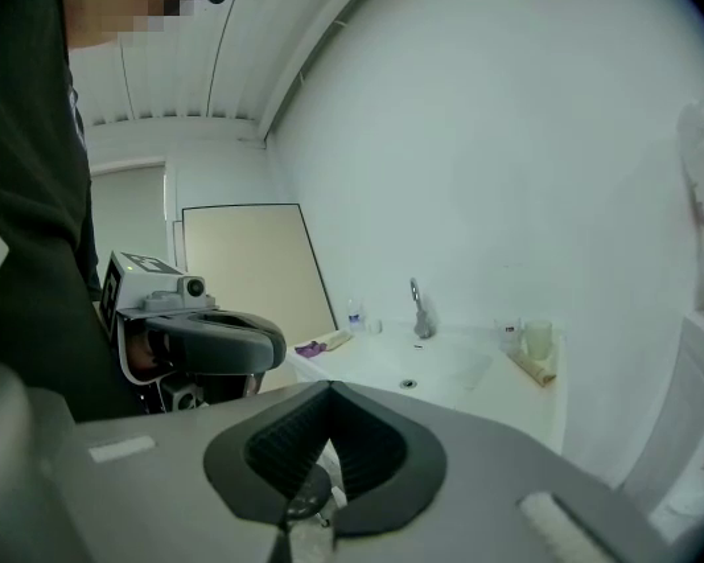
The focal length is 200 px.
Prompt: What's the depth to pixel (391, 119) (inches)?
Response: 31.1

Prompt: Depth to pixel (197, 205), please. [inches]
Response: 53.7

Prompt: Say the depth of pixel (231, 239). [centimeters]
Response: 121.9

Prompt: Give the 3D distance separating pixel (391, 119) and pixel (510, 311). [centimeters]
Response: 95.8

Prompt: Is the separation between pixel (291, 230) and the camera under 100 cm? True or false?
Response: False

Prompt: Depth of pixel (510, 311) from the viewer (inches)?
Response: 23.7

